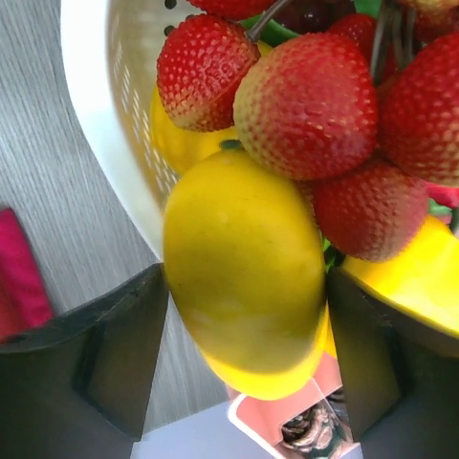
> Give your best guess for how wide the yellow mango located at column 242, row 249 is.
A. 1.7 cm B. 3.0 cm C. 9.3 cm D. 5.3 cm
D.
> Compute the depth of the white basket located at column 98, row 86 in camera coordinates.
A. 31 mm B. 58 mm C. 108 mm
C.
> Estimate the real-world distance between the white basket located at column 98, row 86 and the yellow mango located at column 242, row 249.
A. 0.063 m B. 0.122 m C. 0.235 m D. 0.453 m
A.
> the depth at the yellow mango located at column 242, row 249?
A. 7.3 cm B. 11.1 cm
B.
